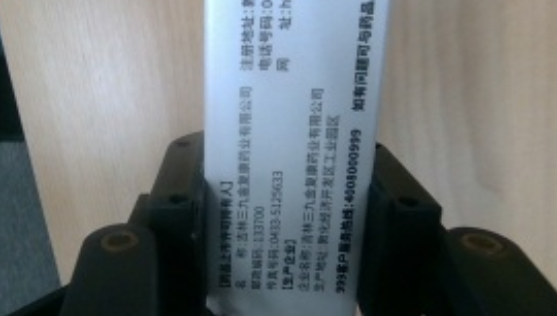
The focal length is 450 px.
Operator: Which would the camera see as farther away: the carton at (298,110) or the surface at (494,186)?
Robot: the surface at (494,186)
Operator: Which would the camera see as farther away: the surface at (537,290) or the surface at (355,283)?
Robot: the surface at (355,283)
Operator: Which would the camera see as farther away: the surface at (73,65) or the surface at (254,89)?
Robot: the surface at (73,65)
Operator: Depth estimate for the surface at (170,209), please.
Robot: 72 mm
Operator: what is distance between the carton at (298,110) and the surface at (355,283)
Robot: 35 mm
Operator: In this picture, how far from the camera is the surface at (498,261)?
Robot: 71 mm
